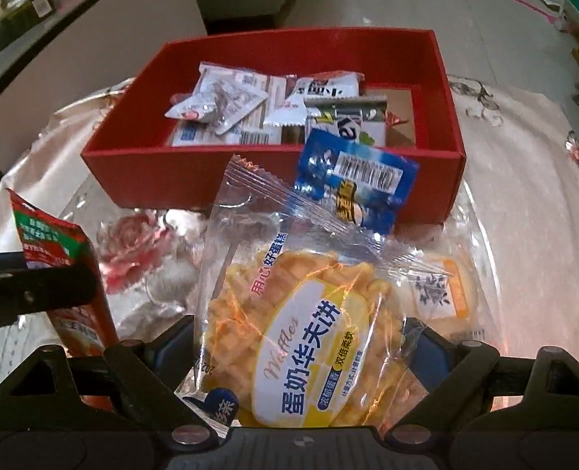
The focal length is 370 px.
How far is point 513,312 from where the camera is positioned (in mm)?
207

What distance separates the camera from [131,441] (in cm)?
5.1

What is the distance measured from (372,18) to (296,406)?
1137 millimetres

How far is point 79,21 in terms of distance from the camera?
41.0 cm

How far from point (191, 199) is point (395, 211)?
151 millimetres

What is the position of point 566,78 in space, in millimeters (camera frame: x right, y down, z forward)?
(723, -417, 716)

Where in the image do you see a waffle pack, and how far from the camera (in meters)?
(304, 344), 0.112 meters

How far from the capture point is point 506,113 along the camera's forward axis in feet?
1.010

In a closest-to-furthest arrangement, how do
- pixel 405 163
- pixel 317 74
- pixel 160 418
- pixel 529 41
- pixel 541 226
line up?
1. pixel 160 418
2. pixel 405 163
3. pixel 541 226
4. pixel 317 74
5. pixel 529 41

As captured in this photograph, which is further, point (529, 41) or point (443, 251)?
point (529, 41)

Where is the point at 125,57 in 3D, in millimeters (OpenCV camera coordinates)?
(-275, -294, 528)

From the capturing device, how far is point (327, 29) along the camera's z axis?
31.6 centimetres

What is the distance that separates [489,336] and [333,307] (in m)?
0.147

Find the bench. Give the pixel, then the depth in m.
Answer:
(529, 210), 0.245 m

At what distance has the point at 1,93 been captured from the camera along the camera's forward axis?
0.321 m

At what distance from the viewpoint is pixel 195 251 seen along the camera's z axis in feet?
0.885

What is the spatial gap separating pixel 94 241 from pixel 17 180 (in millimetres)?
163

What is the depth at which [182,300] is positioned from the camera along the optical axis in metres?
0.249

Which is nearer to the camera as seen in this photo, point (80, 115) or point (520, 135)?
point (520, 135)
